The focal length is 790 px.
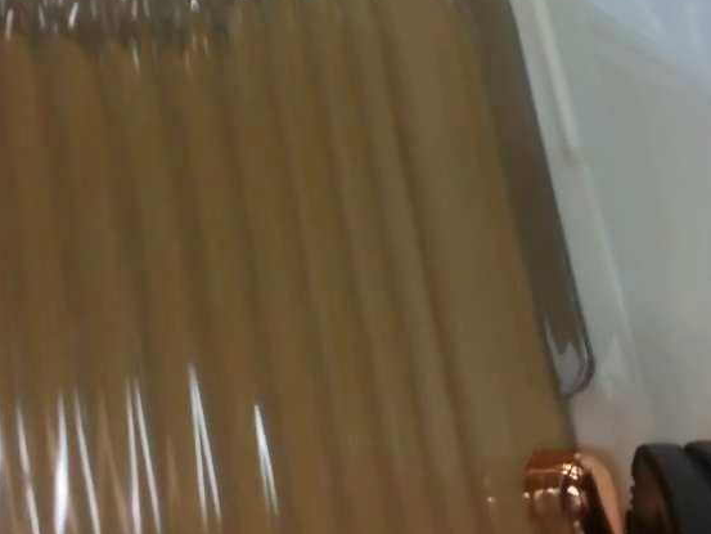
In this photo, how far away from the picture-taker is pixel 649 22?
274mm

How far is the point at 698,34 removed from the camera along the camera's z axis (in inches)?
10.27

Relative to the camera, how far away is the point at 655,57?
272 millimetres

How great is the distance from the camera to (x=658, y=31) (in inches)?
10.68

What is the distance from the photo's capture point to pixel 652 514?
0.400 ft

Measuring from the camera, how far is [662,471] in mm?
128

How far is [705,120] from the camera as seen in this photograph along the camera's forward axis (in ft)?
0.846

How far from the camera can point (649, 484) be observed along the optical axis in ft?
0.422
